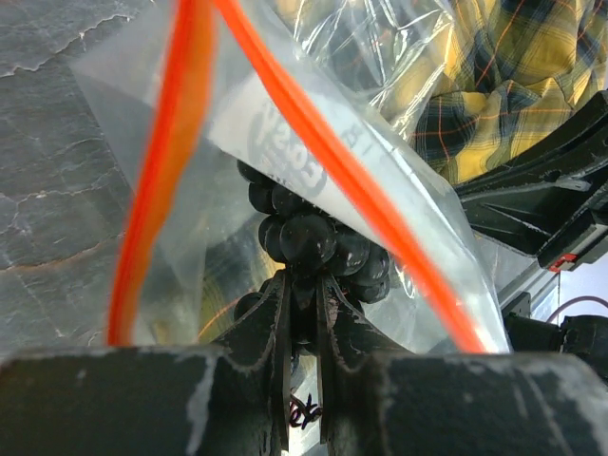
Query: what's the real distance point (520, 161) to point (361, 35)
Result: approximately 5.5in
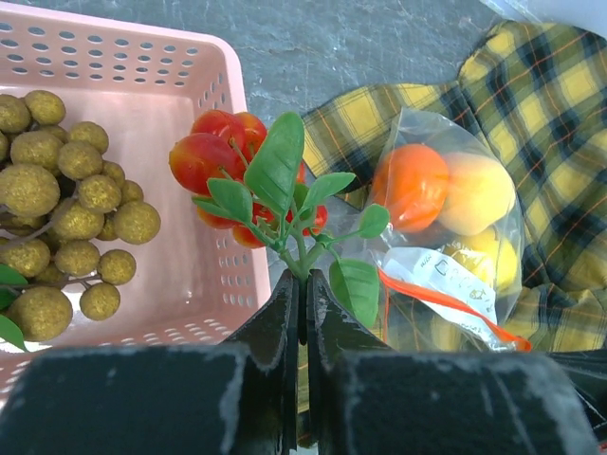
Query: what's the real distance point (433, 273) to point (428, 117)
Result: approximately 6.7in
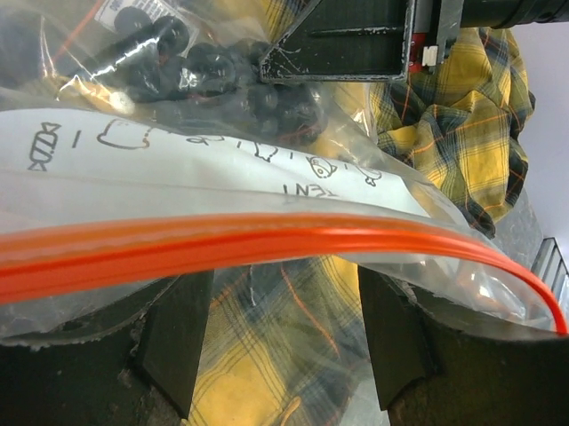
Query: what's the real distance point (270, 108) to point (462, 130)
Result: approximately 10.1in
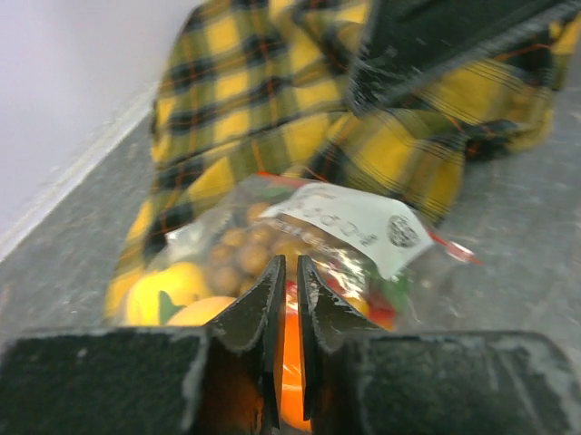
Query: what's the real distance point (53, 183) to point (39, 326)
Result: approximately 10.0in
